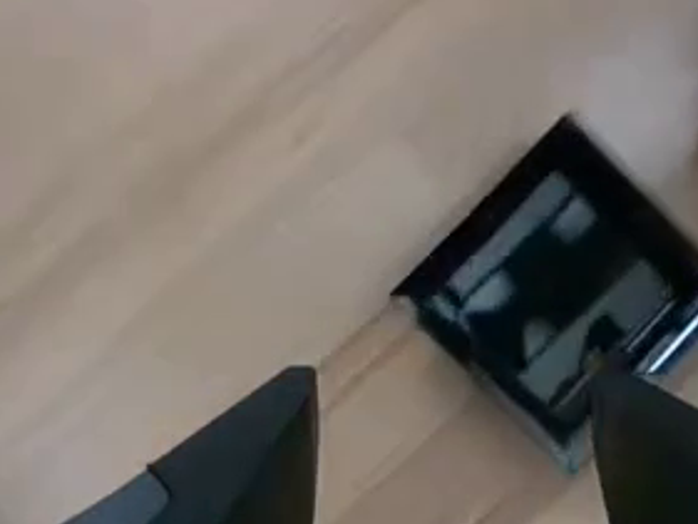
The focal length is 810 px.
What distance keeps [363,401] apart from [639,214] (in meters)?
0.08

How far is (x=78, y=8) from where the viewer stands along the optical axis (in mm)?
198

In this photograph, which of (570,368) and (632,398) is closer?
(632,398)

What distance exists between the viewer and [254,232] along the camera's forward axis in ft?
0.66

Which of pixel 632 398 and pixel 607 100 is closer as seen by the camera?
pixel 632 398

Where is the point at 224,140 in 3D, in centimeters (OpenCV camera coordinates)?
(-3.0, -3.0, 20.0)

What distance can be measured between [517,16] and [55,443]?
0.510 feet

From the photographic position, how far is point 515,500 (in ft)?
0.66

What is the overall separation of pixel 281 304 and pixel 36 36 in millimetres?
87

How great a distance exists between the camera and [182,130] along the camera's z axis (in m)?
0.20

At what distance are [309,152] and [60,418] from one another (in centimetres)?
8.8

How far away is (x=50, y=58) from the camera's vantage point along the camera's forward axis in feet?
0.65

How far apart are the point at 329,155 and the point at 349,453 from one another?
74mm

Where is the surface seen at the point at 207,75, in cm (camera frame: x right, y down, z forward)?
(-3.4, -4.5, 20.0)

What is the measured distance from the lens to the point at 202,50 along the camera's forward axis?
20.0cm

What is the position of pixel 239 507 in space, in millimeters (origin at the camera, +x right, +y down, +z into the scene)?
(-9, 21, 68)

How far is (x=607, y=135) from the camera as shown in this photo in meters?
0.20

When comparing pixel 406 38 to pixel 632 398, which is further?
pixel 406 38

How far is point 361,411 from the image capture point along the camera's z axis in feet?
0.66

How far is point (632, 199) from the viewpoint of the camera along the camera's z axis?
0.622 ft
